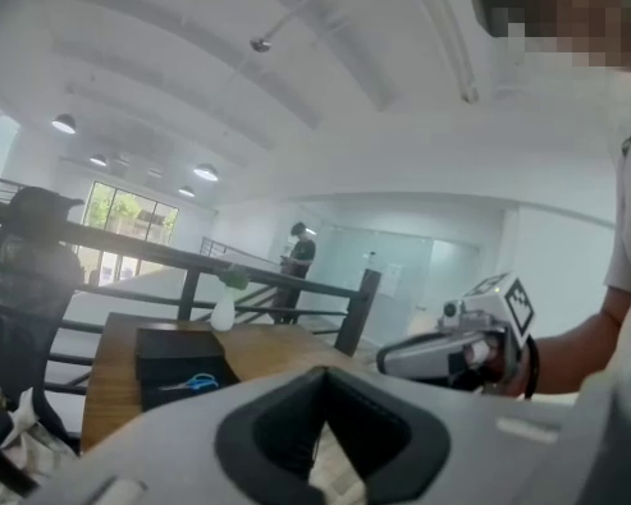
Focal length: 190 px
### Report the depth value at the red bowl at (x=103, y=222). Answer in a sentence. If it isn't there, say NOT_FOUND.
NOT_FOUND

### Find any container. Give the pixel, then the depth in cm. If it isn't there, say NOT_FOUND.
(x=170, y=348), 43 cm

